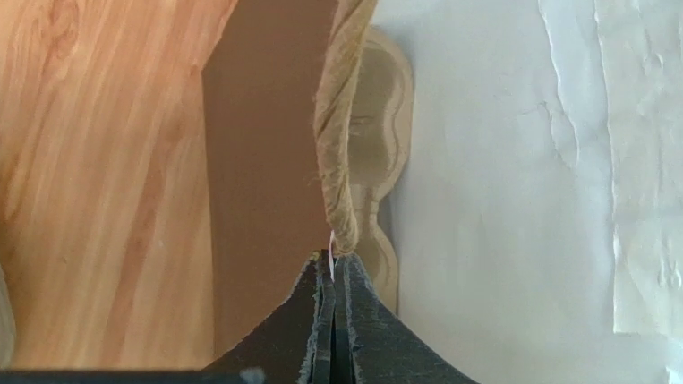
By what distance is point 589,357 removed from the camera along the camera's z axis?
0.23 meters

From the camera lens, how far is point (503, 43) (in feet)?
0.93

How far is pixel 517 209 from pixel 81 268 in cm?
29.0

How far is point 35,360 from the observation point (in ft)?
1.24

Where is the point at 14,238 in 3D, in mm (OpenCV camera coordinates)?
(-224, 32, 395)

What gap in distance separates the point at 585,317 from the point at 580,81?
0.312 feet

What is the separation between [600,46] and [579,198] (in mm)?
61

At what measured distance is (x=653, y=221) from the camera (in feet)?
0.66

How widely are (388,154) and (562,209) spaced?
0.427 feet

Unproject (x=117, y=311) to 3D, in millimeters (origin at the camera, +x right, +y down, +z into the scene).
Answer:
(-151, 80, 390)

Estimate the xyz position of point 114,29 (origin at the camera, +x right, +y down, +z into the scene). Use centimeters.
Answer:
(-17.2, -12.3, 43.9)

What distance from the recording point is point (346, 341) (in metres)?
0.09

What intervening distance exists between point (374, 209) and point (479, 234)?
75 millimetres

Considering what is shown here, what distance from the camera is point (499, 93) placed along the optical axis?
0.29 metres

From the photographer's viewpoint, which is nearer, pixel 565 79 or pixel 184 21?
pixel 565 79

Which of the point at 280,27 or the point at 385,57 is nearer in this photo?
the point at 280,27

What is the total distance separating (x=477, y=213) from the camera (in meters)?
0.30

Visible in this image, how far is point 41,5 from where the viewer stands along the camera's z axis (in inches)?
17.22

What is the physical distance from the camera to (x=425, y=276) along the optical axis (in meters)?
0.34

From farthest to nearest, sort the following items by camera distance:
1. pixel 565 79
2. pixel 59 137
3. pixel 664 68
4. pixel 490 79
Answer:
pixel 59 137, pixel 490 79, pixel 565 79, pixel 664 68

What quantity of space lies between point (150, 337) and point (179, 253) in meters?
0.06

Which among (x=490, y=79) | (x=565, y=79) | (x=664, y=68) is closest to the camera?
(x=664, y=68)
